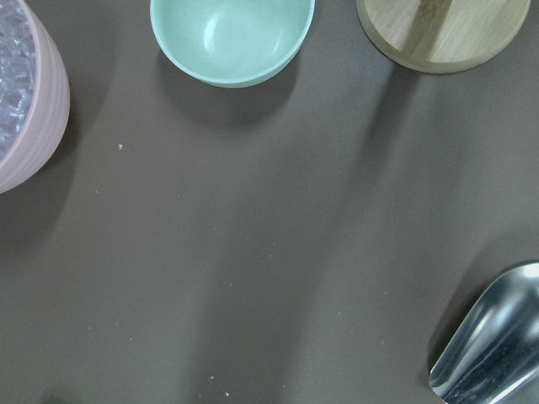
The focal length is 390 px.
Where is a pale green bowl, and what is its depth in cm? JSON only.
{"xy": [231, 33], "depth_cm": 36.5}
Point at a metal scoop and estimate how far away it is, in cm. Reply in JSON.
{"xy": [497, 345], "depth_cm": 30.6}
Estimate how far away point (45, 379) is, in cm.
36.5
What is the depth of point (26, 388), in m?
0.366
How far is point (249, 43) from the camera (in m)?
0.362
